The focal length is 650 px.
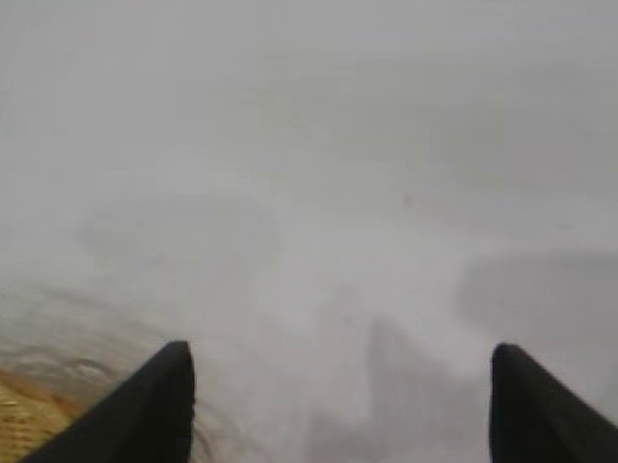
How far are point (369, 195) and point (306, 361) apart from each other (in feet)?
0.230

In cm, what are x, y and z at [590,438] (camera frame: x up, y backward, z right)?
(-2.8, -8.7, 3.7)

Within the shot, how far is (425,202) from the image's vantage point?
255 mm

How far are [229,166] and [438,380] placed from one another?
0.125 metres

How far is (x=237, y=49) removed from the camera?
302mm

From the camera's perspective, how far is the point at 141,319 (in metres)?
0.284

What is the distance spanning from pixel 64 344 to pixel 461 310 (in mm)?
172

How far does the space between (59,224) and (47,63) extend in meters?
0.087

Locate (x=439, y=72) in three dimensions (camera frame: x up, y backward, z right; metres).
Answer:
(0.065, -0.263, 0.053)

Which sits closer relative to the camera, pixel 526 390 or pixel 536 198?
pixel 526 390

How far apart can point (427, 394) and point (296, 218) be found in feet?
0.285

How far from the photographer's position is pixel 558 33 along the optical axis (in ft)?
0.816

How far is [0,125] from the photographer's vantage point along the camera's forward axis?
33.8 cm

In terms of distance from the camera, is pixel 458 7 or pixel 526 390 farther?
pixel 458 7

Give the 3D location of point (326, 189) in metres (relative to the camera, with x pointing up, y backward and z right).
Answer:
(0.017, -0.268, 0.007)

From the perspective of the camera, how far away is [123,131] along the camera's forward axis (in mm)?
310

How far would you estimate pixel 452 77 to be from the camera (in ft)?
0.855

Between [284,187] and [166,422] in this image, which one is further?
[284,187]

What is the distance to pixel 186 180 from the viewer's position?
29.2 cm

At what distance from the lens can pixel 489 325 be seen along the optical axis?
0.768ft

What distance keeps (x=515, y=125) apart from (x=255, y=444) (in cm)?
15.6
